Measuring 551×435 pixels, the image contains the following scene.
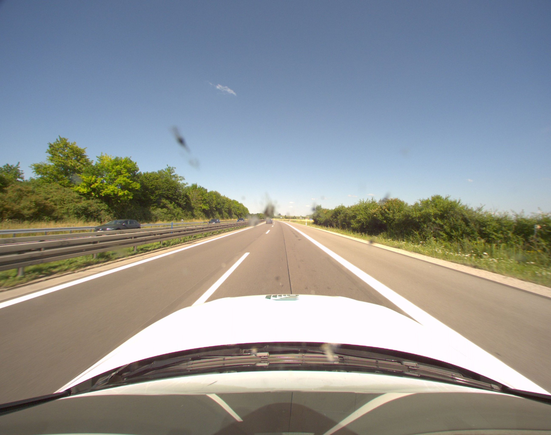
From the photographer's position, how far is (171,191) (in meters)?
46.5

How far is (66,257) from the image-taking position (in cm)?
596

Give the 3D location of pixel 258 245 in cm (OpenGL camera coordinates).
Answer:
(-119, -165, -1166)

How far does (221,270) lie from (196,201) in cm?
6554

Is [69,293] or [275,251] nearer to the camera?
[69,293]

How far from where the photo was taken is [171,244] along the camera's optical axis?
1180 centimetres

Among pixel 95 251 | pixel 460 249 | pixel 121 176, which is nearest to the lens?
pixel 95 251

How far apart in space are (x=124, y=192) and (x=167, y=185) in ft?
56.1

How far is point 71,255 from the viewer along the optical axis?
610cm

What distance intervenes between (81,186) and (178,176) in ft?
83.4

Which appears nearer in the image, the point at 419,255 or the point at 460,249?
the point at 419,255

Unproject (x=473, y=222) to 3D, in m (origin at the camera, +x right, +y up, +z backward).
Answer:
(9.31, -0.31, -9.86)

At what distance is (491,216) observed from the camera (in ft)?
30.4

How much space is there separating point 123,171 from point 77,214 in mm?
8438

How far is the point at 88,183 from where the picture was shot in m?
27.4

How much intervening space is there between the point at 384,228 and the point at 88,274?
19029 millimetres

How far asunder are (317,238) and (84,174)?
1279 inches

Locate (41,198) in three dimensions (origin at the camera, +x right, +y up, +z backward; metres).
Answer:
(-24.15, 1.76, -20.96)

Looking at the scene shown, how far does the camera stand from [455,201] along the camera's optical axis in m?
11.1

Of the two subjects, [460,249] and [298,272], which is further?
[460,249]

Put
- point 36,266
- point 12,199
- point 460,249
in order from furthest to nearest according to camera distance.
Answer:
1. point 12,199
2. point 460,249
3. point 36,266

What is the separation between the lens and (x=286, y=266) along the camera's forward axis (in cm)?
649

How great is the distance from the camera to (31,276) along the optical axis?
17.1 feet
